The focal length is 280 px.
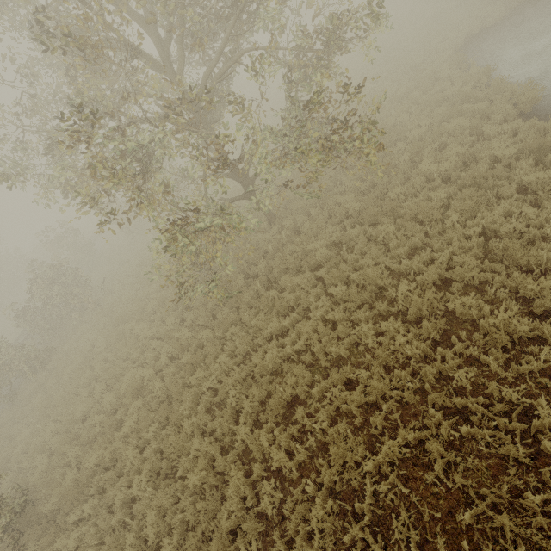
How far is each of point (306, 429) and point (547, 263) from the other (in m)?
6.11

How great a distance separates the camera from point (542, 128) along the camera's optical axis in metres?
7.90

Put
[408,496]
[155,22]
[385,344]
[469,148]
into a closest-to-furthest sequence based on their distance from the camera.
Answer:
[408,496] < [385,344] < [155,22] < [469,148]

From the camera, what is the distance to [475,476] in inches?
171

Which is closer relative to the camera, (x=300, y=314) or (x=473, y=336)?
(x=473, y=336)

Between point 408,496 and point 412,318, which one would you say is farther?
point 412,318

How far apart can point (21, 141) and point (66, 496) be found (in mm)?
11267

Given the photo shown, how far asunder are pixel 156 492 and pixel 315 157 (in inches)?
356

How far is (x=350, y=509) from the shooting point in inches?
189

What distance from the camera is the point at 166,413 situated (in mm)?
8094

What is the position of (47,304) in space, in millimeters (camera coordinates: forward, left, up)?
(16562, 13690, -1734)

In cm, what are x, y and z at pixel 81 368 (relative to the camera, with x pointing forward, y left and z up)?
(1291, 909, -434)

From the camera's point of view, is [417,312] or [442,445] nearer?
[442,445]

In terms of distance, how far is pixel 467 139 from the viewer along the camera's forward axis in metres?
9.19

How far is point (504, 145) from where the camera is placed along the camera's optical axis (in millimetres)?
7887

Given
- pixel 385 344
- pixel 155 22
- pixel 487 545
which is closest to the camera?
pixel 487 545

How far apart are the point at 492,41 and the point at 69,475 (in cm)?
2481

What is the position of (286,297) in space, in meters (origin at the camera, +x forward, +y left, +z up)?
(8.70, -0.34, -0.69)

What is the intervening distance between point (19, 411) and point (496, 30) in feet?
98.5

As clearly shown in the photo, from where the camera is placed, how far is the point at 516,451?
4.17m

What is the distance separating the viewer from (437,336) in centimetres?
571

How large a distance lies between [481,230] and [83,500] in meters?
13.1

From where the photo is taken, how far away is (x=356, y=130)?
13.4 m
